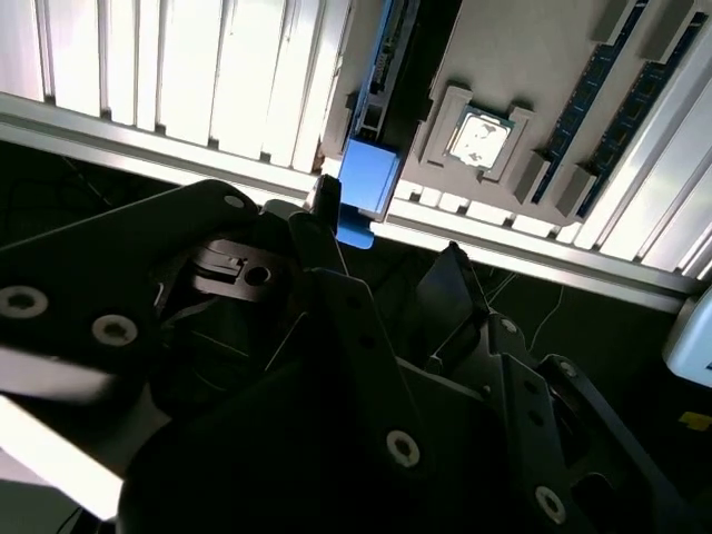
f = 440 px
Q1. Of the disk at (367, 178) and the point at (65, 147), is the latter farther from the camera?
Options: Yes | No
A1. Yes

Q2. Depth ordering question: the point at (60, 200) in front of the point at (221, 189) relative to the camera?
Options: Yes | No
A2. No

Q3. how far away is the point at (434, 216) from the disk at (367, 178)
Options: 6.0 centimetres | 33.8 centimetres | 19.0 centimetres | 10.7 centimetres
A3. 19.0 centimetres

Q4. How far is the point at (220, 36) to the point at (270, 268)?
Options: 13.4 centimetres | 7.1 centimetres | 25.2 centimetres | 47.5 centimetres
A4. 25.2 centimetres

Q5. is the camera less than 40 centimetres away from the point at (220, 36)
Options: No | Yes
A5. Yes

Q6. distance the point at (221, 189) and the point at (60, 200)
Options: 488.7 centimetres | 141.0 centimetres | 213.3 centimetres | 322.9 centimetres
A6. 141.0 centimetres

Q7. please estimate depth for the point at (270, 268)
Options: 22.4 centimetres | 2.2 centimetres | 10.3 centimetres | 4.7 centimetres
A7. 10.3 centimetres

